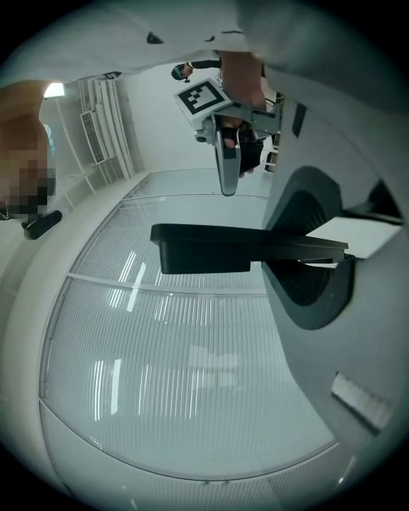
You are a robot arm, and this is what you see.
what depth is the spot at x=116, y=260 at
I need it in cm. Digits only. 78
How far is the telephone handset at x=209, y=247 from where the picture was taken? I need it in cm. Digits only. 8
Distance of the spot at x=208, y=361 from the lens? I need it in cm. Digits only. 44
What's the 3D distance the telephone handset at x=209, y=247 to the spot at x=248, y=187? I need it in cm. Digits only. 161
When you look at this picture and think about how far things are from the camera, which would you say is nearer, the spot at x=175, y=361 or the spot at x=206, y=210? spot at x=175, y=361
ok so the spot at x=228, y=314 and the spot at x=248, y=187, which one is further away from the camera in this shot spot at x=248, y=187
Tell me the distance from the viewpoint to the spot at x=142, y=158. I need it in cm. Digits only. 175
